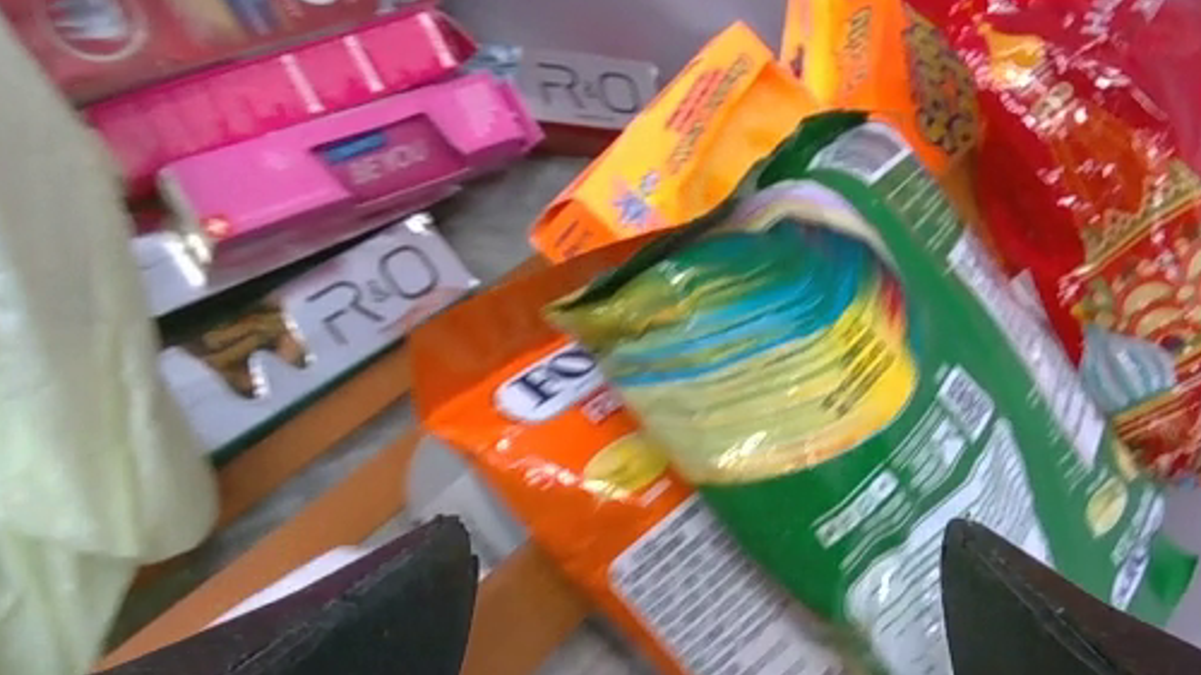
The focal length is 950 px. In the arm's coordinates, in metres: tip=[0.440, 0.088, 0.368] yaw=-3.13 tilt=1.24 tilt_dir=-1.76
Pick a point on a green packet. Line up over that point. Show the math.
Green packet: pixel (887, 407)
Spot straight below the gripper: (605, 576)
Offset right in the picture ~ 0.034 m
Offset up in the picture ~ 0.028 m
Picture right, in the arm's axes = (cos(yaw), sin(yaw)) = (cos(-3.13), sin(-3.13)) = (-1.000, -0.012)
Picture up, in the arm's axes = (-sin(yaw), cos(yaw)) = (0.012, -1.000)
Move = offset right * picture right + offset up * picture up = 0.034 * (-1.000, -0.012) + 0.028 * (0.012, -1.000) = (-0.034, -0.028) m
New position = tip + move = (0.440, 0.088) + (-0.034, -0.028) = (0.406, 0.060) m
Length of the move = sqrt((-0.034)**2 + (-0.028)**2) = 0.044 m
Lined up to begin with (within 0.02 m)? 0.044 >= 0.02, so no
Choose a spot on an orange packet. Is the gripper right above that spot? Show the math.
Orange packet: pixel (644, 493)
Spot straight below the gripper: (605, 576)
Offset right in the picture ~ 0.005 m
Offset up in the picture ~ 0.016 m
Picture right, in the arm's axes = (cos(yaw), sin(yaw)) = (cos(-3.13), sin(-3.13)) = (-1.000, -0.012)
Picture up, in the arm's axes = (-sin(yaw), cos(yaw)) = (0.012, -1.000)
Move = offset right * picture right + offset up * picture up = 0.005 * (-1.000, -0.012) + 0.016 * (0.012, -1.000) = (-0.005, -0.016) m
New position = tip + move = (0.440, 0.088) + (-0.005, -0.016) = (0.435, 0.072) m
Length of the move = sqrt((-0.005)**2 + (-0.016)**2) = 0.017 m
Lined up (within 0.02 m)? 0.017 < 0.02, so yes
